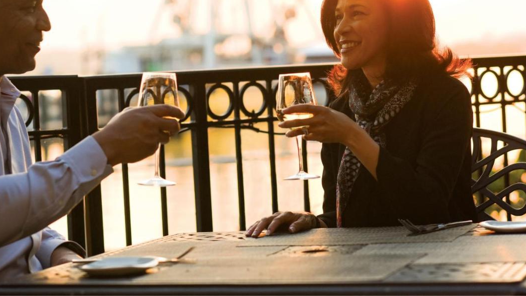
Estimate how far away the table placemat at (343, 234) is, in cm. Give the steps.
Opposite edges: (244, 239), (464, 234)
Real size ≈ 36.6 cm
Apparent size = √((464 − 244)² + (239 − 234)²) = 220 px
Focal length ≈ 1450 px
Distance = focal length × real size / apparent size = 1450 × 36.6 / 220 = 241.2 cm
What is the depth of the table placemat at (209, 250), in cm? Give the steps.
Opposite edges: (121, 250), (281, 249)
Real size ≈ 25.8 cm
Apparent size = √((281 − 121)² + (250 − 249)²) = 160 px
Distance = focal length × real size / apparent size = 1450 × 25.8 / 160 = 233.8 cm
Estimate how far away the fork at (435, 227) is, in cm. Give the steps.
Opposite edges: (400, 223), (472, 223)
Real size ≈ 11.9 cm
Apparent size = 472 − 400 = 72 px
Distance = focal length × real size / apparent size = 1450 × 11.9 / 72 = 239.7 cm
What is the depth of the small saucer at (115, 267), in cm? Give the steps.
Opposite edges: (79, 268), (158, 264)
Real size ≈ 11.7 cm
Apparent size = √((158 − 79)² + (268 − 264)²) = 79 px
Distance = focal length × real size / apparent size = 1450 × 11.7 / 79 = 214.7 cm
